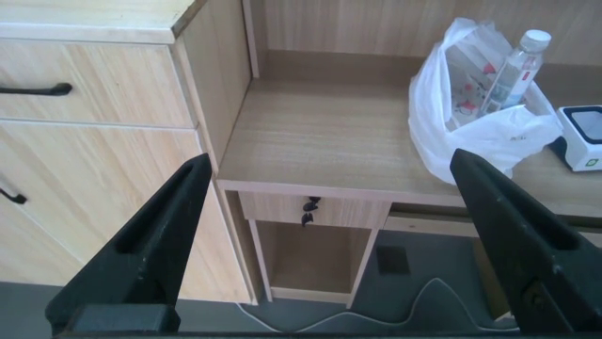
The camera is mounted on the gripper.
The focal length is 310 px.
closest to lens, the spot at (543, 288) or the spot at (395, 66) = the spot at (543, 288)
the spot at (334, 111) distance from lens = 24.6 inches
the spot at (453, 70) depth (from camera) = 24.5 inches
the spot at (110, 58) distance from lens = 14.2 inches
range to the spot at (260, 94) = 25.8 inches
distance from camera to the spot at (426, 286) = 41.5 inches
